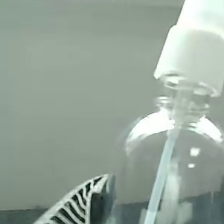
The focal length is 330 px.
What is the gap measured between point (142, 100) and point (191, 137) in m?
0.269

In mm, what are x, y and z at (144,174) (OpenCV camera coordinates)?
(12, 23, 123)

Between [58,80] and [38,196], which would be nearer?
[58,80]

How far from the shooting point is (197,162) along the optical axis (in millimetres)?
119

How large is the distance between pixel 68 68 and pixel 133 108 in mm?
84

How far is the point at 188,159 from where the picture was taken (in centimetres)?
11.9

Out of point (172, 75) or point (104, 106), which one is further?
point (104, 106)

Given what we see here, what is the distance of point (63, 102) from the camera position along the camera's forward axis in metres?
0.386

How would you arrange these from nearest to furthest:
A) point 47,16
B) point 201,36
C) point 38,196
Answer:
1. point 201,36
2. point 47,16
3. point 38,196

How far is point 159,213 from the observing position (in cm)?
12.0

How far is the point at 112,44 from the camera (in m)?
0.370

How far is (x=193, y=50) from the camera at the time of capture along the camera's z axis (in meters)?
0.118

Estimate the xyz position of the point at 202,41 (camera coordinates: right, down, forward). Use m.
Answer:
(0.032, -0.026, 0.118)

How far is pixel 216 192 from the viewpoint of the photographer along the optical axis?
0.123 metres

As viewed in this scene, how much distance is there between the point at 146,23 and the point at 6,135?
199 millimetres

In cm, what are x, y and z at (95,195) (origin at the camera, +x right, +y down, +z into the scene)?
(-0.7, 3.4, 13.8)

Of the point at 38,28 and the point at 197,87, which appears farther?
the point at 38,28

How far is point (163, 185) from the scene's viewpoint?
11.8 centimetres

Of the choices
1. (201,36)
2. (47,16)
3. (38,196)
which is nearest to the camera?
(201,36)

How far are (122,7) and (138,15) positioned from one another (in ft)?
0.063

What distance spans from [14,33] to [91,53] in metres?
0.078

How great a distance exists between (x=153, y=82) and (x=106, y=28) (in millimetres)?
79

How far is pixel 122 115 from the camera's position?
1.286ft
